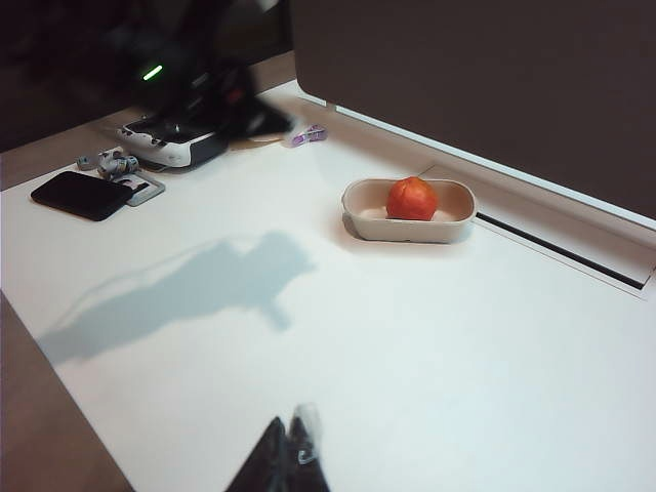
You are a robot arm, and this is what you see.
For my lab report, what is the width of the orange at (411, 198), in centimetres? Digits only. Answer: 7.2
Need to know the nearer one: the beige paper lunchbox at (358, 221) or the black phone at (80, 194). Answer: beige paper lunchbox
